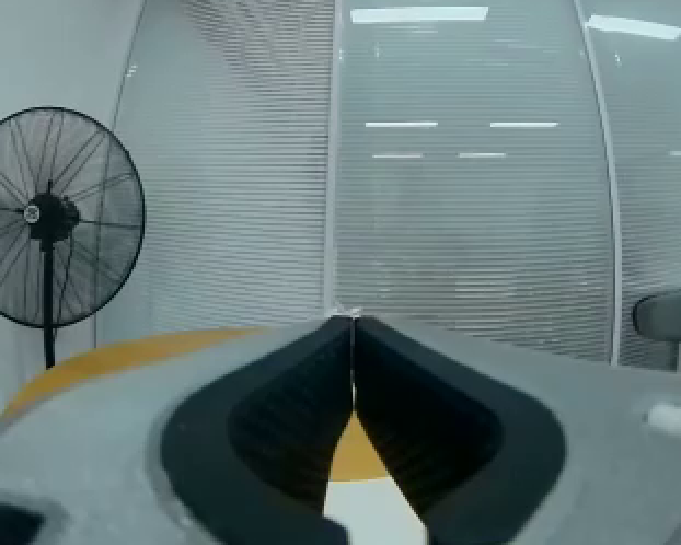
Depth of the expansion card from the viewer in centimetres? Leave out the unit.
not in frame
